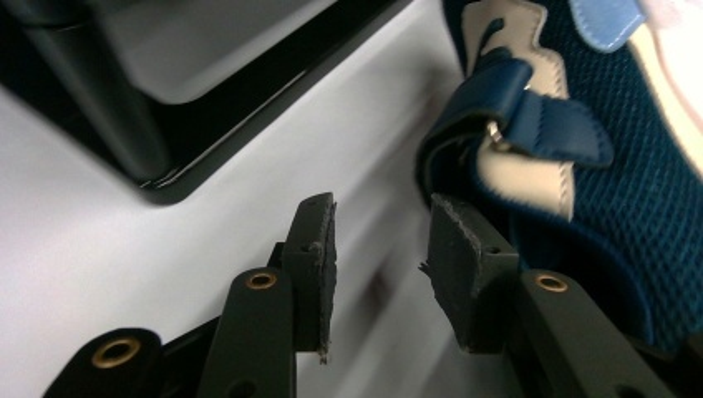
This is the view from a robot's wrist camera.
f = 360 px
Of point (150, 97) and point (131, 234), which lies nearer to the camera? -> Point (131, 234).
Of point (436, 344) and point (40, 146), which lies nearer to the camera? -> Point (436, 344).
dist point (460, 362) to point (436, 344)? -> About 0.010 m.
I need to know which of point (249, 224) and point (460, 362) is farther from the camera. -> Point (249, 224).
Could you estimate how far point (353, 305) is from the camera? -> About 0.140 m.
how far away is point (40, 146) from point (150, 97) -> About 0.053 m.
